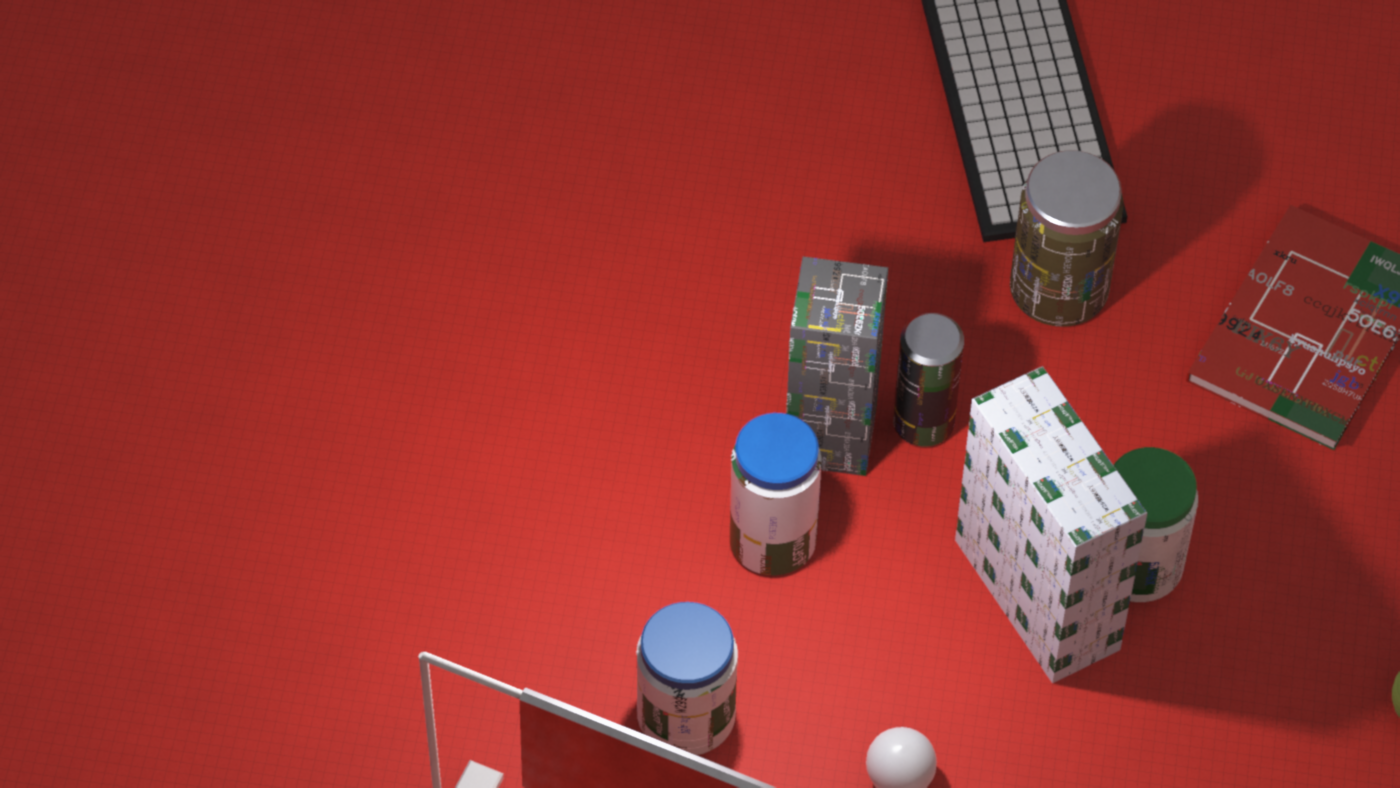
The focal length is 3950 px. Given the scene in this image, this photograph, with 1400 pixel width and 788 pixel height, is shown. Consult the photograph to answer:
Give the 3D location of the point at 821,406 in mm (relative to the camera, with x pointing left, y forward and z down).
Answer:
(-101, 3275, 10)

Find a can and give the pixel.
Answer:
(928, 379)

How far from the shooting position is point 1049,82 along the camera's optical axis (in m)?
3.566

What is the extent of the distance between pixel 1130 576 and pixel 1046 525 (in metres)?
0.101

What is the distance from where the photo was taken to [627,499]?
10.962 feet

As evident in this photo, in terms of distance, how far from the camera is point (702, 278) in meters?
3.466

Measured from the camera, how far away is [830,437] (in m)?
3.313

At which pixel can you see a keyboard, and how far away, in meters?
(1012, 96), 3.557 meters

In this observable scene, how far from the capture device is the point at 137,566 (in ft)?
10.832

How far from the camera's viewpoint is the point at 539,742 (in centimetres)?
290.4

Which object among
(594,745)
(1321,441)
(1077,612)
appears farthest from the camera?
(1321,441)

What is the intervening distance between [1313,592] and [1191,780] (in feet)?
0.690

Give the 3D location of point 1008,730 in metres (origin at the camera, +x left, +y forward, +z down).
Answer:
(-0.252, 3.224, 0.275)

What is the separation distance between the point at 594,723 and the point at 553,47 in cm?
93.6

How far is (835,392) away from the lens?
3254 mm

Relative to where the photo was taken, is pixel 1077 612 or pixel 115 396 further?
pixel 115 396

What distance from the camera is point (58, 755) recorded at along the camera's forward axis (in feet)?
10.513

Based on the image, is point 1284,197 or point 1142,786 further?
point 1284,197

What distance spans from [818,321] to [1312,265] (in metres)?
0.522
